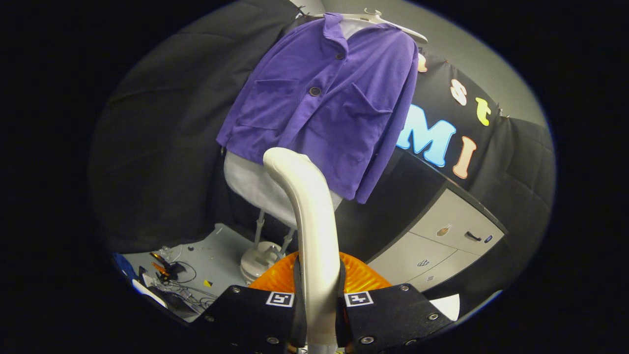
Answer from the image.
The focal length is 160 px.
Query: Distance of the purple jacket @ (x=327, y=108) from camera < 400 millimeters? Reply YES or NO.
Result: YES
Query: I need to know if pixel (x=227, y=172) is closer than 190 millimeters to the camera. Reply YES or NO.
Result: NO
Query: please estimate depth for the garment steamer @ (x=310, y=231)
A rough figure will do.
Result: The garment steamer @ (x=310, y=231) sits 110 millimeters from the camera.
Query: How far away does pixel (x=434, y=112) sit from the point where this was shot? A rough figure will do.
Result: Seen from the camera, pixel (x=434, y=112) lies at a depth of 629 millimeters.
